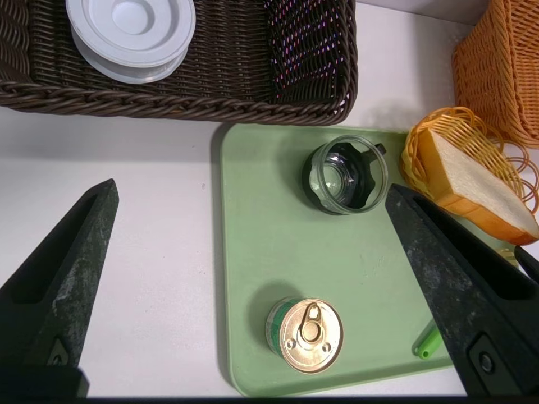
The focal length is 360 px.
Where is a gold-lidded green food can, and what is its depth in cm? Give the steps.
Position in the image: (304, 327)
Endpoints: (266, 334), (342, 337)
Size in pixels = √((342 - 266)² + (337 - 334)²) = 76 px
Real size ≈ 7.1 cm
Distance = focal length · real size / size in pixels = 360 · 7.1 / 76 = 33.6 cm
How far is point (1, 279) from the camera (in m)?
0.293
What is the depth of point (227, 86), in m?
0.361
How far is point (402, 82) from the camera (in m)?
0.445
